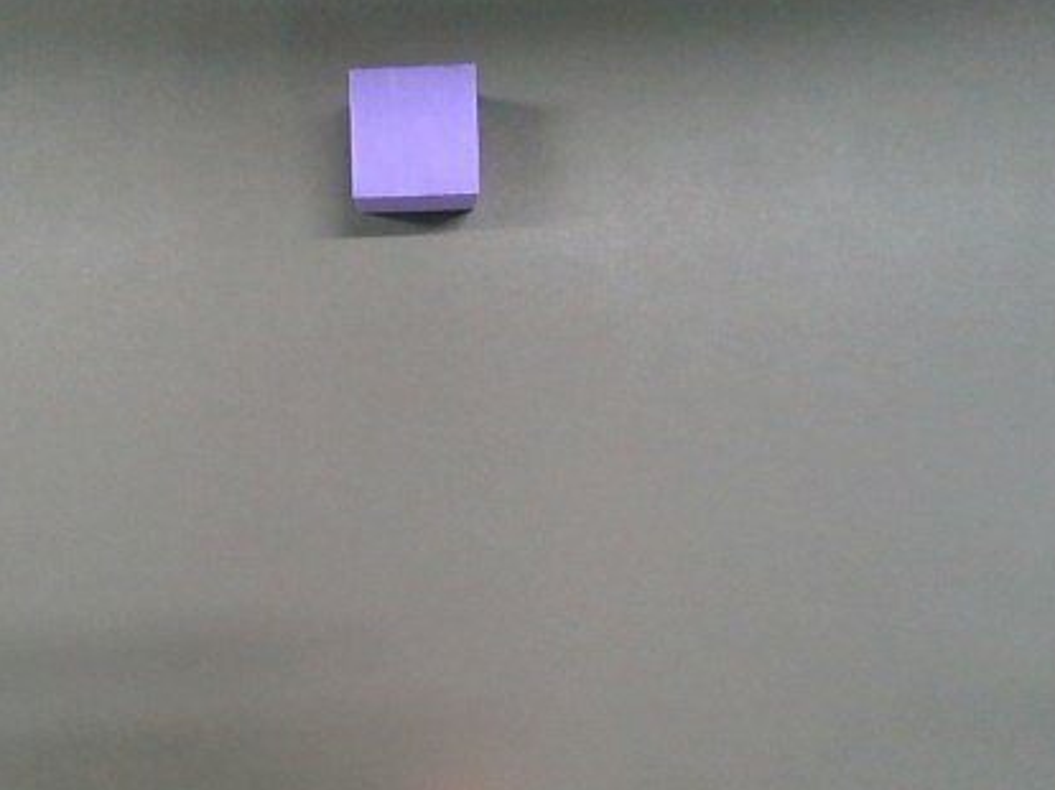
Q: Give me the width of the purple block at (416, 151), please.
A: 6 centimetres
